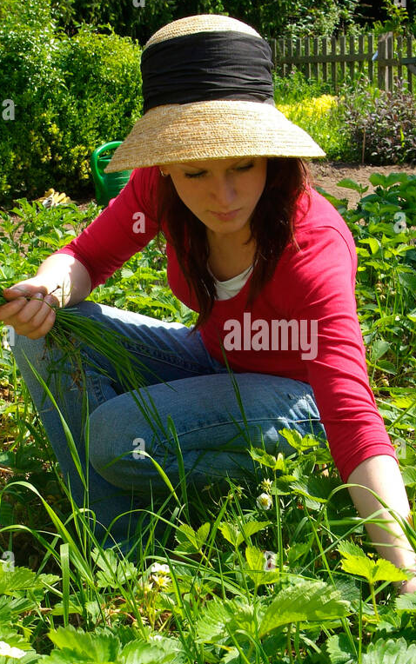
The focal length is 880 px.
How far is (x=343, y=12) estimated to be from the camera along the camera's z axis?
54.4ft

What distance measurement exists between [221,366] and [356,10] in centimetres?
1725

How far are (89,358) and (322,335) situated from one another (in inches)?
27.8

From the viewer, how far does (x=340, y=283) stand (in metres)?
2.01

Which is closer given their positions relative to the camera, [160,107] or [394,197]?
[160,107]

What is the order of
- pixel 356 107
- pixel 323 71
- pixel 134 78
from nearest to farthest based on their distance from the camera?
pixel 134 78, pixel 356 107, pixel 323 71

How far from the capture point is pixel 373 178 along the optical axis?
4197 millimetres

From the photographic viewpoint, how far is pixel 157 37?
211 centimetres

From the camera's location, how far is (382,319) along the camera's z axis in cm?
276

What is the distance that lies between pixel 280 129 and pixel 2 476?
3.89 feet

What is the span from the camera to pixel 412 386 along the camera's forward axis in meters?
2.70

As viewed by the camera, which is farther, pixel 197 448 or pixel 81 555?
pixel 197 448

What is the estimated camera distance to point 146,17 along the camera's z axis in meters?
12.5

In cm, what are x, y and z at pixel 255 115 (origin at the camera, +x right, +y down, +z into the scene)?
(10, -46, 191)

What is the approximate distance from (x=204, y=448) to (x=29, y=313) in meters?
0.53

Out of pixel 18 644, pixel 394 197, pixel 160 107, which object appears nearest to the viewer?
pixel 18 644

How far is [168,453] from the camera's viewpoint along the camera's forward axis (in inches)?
84.0

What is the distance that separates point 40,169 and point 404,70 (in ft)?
21.0

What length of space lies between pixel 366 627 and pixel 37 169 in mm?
5895

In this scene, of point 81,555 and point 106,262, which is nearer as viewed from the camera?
point 81,555

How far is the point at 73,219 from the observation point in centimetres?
438

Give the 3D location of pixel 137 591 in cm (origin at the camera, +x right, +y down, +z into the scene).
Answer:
(-14, 50, 170)

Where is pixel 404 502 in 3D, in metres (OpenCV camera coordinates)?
(0.37, 0.32, 1.62)
